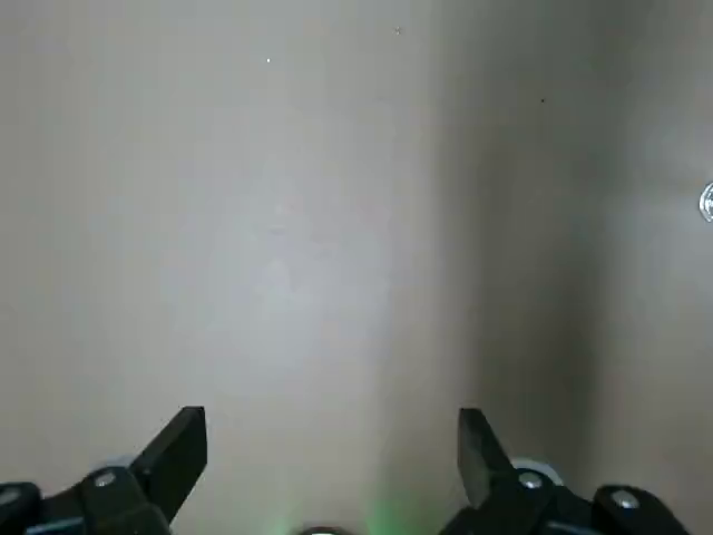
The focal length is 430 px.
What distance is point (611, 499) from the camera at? 0.090 metres
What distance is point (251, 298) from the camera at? 0.595 metres
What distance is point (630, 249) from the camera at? 0.557 metres
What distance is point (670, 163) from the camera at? 0.529 metres
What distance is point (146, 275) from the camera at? 0.593 metres
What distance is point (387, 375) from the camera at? 0.616 metres
